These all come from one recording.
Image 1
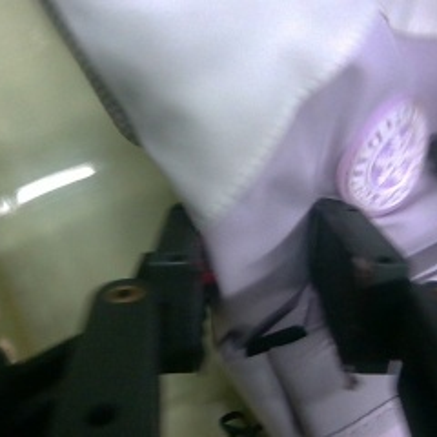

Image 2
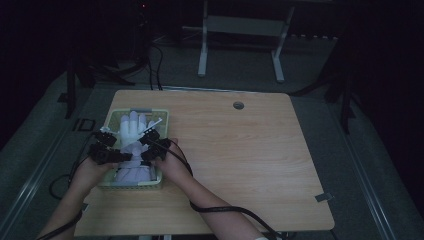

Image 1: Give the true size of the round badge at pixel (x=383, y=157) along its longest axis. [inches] 1.0 inches
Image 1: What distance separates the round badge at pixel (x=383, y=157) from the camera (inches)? 3.3 inches
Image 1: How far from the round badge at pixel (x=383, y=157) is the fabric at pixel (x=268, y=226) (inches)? 1.1 inches
